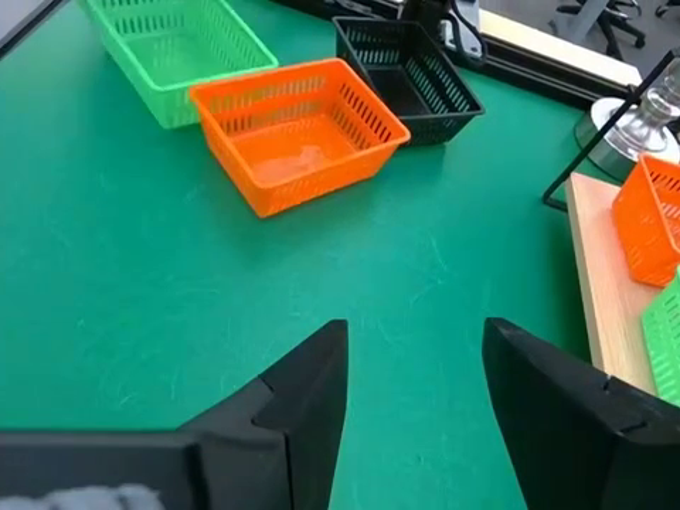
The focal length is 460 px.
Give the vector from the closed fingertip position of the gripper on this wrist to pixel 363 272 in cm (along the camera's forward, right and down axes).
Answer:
(26.1, 0.2, -0.5)

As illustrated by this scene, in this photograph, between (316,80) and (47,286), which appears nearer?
(47,286)

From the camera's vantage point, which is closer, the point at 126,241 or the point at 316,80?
the point at 126,241

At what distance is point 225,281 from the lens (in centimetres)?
33.9

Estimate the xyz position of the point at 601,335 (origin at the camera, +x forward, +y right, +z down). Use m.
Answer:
(0.329, 0.196, 0.060)

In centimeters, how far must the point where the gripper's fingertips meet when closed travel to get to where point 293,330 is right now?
22.8

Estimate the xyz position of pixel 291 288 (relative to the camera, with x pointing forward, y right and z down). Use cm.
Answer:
(34.7, -3.6, 2.5)

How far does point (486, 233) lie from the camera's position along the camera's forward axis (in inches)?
16.69

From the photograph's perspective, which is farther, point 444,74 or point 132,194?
point 444,74

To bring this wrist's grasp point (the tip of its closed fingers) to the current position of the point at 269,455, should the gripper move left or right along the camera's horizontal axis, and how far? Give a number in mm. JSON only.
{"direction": "left", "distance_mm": 25}

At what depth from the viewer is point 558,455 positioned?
2.73 inches

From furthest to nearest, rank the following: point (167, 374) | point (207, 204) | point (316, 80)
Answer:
1. point (316, 80)
2. point (207, 204)
3. point (167, 374)

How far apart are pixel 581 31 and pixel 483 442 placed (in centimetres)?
289.4

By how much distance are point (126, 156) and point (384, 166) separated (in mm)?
225

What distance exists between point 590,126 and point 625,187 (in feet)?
0.544

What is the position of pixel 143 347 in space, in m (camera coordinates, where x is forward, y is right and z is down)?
(0.300, -0.125, 0.059)

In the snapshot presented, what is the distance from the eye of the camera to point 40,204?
341mm

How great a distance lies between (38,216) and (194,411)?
182mm

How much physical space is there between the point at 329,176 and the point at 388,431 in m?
0.199

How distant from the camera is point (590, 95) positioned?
0.585m

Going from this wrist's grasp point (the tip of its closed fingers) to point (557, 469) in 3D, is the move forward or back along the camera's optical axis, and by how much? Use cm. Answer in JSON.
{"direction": "back", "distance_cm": 3.8}

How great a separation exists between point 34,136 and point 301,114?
8.58 inches

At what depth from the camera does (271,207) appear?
36.4cm

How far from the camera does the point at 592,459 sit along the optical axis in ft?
0.198

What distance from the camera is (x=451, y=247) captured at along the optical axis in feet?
1.329

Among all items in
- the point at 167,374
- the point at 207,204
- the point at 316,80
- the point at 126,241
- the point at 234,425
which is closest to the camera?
the point at 234,425

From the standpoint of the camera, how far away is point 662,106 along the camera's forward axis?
482 mm
